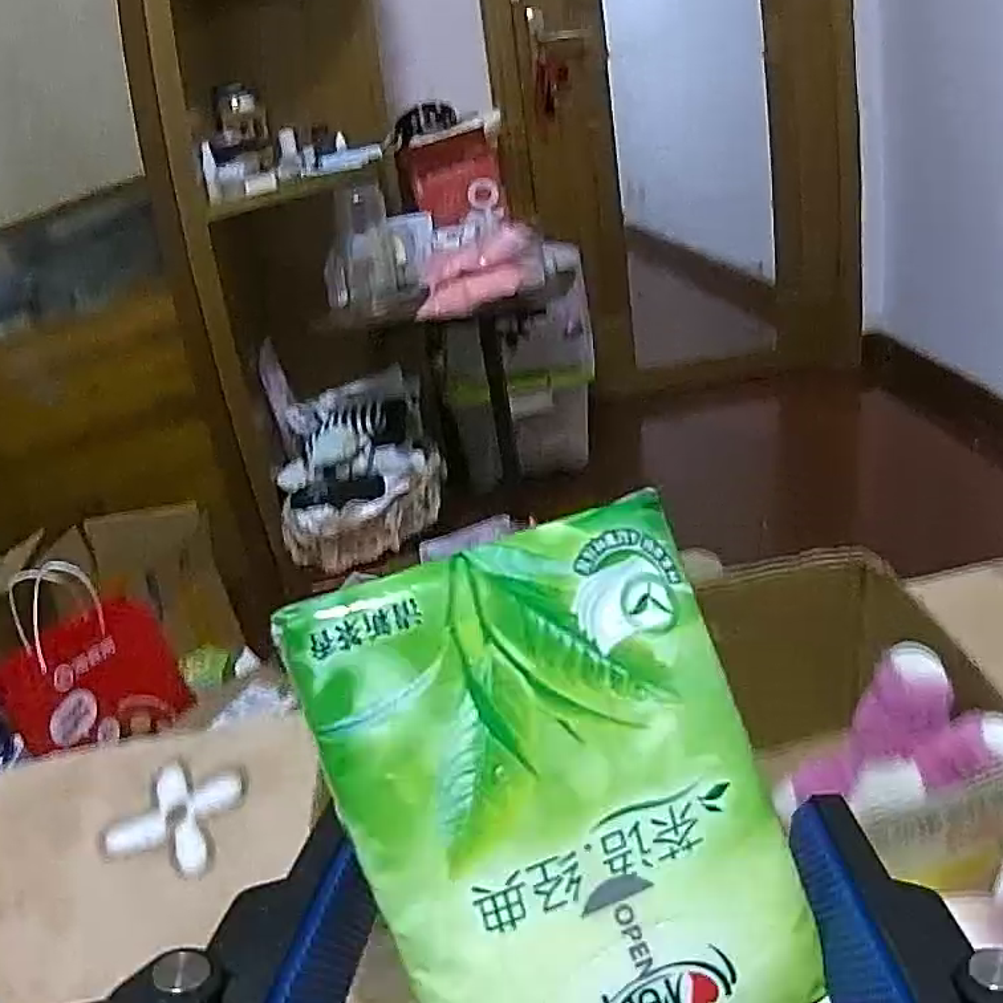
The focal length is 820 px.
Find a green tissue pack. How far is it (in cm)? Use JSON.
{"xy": [553, 809], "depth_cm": 9.0}
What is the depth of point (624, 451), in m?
1.811
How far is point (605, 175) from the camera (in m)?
1.724
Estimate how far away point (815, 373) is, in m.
2.124
